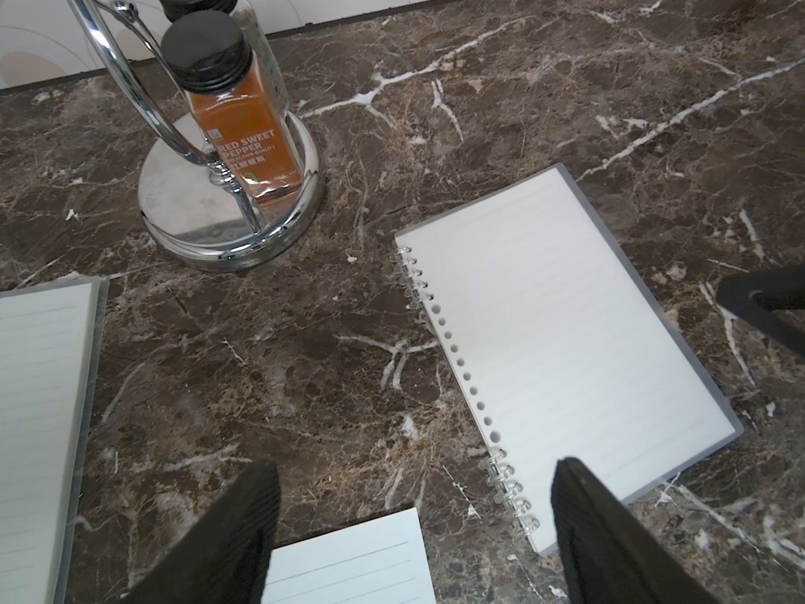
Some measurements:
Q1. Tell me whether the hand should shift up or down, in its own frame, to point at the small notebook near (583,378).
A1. down

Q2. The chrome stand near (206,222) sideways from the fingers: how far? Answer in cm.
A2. left: 15.3

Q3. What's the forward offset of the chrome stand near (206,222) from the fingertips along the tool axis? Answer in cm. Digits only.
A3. 20.1

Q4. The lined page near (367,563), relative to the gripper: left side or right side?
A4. left

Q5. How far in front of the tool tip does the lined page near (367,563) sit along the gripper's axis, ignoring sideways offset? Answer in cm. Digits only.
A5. 6.1

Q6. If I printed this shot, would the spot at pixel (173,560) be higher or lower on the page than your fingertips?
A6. lower

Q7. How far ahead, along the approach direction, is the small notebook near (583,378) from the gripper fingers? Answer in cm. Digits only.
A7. 13.2

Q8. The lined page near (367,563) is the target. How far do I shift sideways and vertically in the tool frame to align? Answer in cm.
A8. left: 2.7, down: 15.6

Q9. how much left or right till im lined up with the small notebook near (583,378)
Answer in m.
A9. right: 0.115

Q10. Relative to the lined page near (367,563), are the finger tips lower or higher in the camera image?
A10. higher

